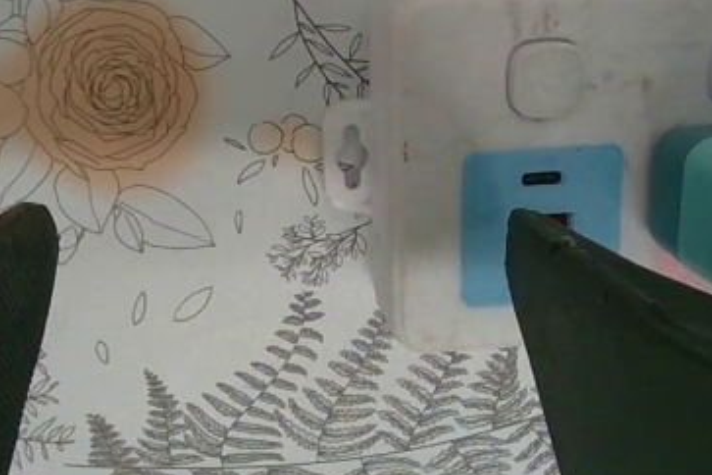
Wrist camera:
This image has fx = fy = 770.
In which direction, left or right, would the white power strip at pixel x=546, y=63 travel across the frame if it were brought toward the middle?

Left.

Turning the photo upside down by spinning it 180 degrees, on which side would the blue USB block at pixel x=573, y=183 appear, right or left?

Left.

Which side of the blue USB block at pixel x=573, y=183 would you tap to send it toward the middle of the picture, left or right?

Right.

